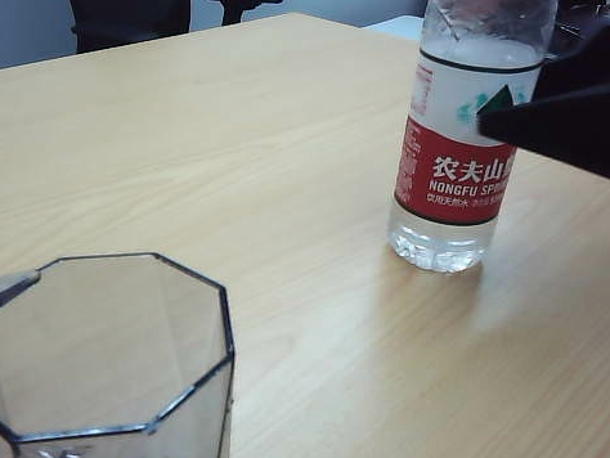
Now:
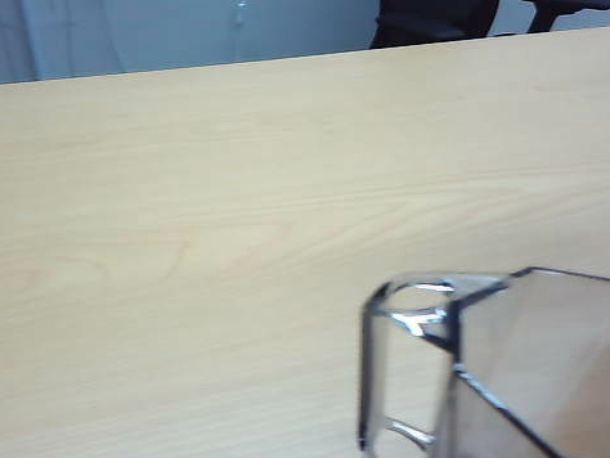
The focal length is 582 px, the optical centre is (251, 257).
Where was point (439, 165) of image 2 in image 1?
[101, 167]
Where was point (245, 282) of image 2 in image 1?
out of view
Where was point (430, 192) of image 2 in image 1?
[90, 195]
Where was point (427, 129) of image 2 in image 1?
[93, 133]
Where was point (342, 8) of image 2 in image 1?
[43, 19]
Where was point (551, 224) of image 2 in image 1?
[198, 205]
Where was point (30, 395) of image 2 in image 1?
out of view
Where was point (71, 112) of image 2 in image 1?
out of view
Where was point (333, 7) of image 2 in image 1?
[32, 19]
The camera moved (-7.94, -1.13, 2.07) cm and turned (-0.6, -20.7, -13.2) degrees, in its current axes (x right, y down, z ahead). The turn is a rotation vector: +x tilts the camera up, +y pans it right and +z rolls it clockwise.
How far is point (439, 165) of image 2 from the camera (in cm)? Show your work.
In image 1: (101, 167)
Lens distortion: small
Without the rotation = (101, 167) rotated by (0.6, 20.7, 13.2) degrees = (338, 155)
Parallax in x = 338 - 439 = -101 px
Pixels from centre = 338 - 251 = 87 px
Depth = (focal length * move right - pixels from centre * move ahead) / parallax = (582 * (-7.94) - 87 * 2.07) / (-101) = (-4621.08 - 180.09) / (-101) = -4801.17 / (-101) = 47.5 cm
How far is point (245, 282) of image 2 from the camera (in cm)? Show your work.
In image 1: out of view, so can't triangulate
Depth by eye ≈ 35.5 cm
